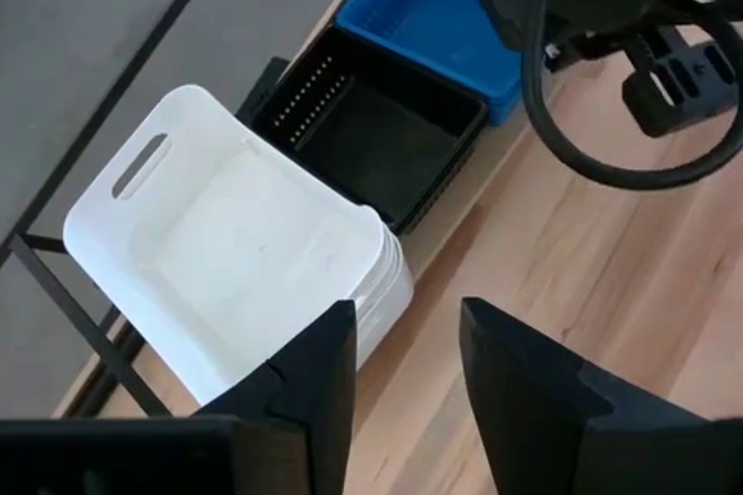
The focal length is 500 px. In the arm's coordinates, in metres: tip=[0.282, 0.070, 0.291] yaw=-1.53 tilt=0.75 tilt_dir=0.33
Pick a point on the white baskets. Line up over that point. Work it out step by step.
White baskets: pixel (234, 246)
Going straight down, the gripper lands at: (478, 394)
Error right in the image ~ -0.168 m
Error up in the image ~ 0.105 m
Image right, in the arm's axes = (cos(yaw), sin(yaw)) = (cos(-1.53), sin(-1.53)) = (0.041, -0.999)
Image up, in the arm's axes = (-sin(yaw), cos(yaw)) = (0.999, 0.041)
Move = error right * image right + error up * image up = -0.168 * (0.041, -0.999) + 0.105 * (0.999, 0.041) = (0.098, 0.172) m
Target = tip + move = (0.282, 0.070) + (0.098, 0.172) = (0.380, 0.242) m
Distance to move = sqrt(0.098**2 + 0.172**2) = 0.198 m
Lined up before moving (within 0.02 m)? 0.198 >= 0.02, so no
